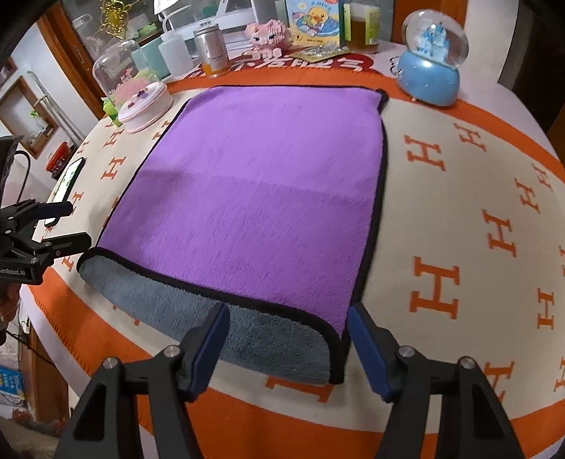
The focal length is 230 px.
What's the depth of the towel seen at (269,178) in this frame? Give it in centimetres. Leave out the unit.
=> 20.6
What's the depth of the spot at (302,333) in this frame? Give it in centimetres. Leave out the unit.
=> 13.2
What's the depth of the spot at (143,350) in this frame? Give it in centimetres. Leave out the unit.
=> 15.3
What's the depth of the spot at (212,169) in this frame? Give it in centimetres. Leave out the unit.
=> 22.3
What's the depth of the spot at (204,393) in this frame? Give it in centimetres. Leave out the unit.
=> 13.3
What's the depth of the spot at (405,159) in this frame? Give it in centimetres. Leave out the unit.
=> 20.1
